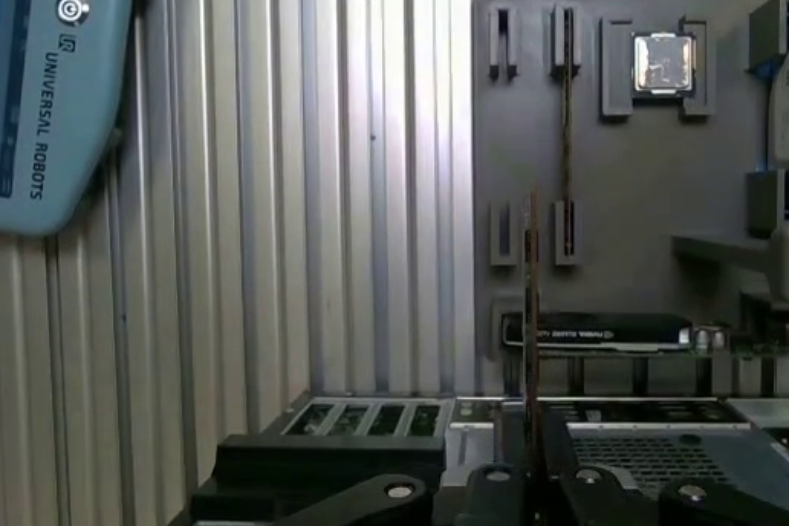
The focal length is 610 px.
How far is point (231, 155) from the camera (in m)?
0.357
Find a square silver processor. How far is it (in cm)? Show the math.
Pixel: (664, 66)
Edges: (664, 32), (664, 97)
Size in the image = 97 - 32 = 65 px
Physical size ≈ 3.6 cm
Distance = focal length * physical size / size in the image = 610 * 3.6 / 65 = 33.8 cm
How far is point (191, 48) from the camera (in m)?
0.354
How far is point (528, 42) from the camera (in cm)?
35.0
